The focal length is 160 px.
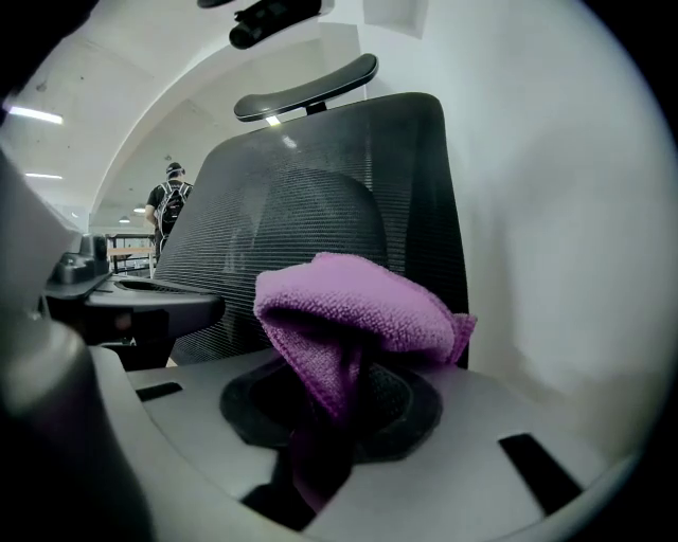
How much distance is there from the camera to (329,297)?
6.9 centimetres

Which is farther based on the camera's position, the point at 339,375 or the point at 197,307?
the point at 197,307

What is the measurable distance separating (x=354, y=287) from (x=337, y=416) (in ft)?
0.227

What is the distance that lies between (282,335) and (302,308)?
0.021 m

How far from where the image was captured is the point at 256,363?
60 mm

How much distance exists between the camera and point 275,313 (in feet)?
0.249

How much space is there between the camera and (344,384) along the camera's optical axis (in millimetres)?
72

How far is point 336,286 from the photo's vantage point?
0.073 m

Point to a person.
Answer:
(171, 201)

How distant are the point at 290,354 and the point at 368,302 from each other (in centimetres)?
4.5

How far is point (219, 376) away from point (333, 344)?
5.2 cm

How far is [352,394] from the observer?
0.073 metres

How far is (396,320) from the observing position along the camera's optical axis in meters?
0.065

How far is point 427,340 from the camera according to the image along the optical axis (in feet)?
0.203

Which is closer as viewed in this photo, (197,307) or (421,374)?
(421,374)

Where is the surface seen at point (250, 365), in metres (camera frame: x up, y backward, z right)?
(-0.041, -0.058, -0.036)

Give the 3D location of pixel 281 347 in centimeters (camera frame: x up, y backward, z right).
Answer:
(-3.9, -7.3, -2.7)
